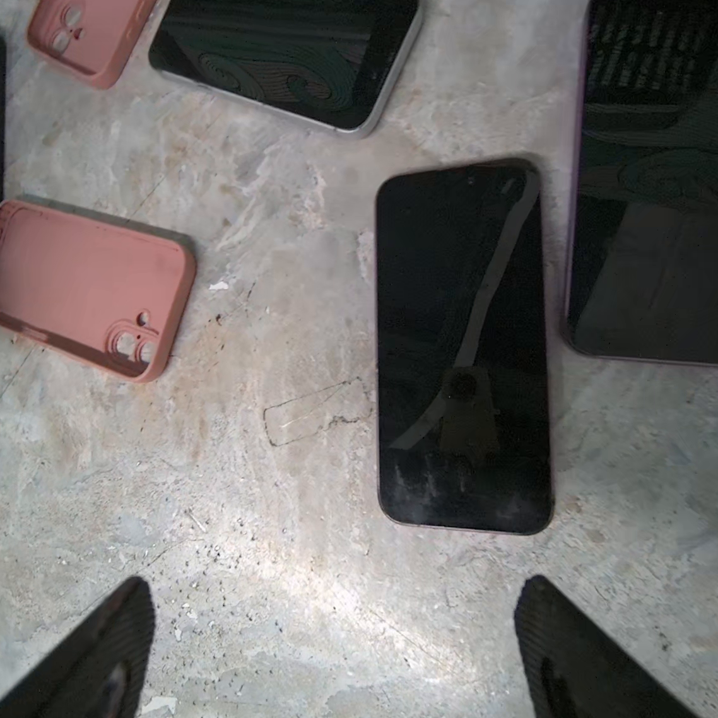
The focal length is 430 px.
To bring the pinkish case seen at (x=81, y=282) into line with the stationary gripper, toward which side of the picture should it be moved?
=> right
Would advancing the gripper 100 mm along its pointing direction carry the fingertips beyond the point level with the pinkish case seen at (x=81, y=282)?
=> no
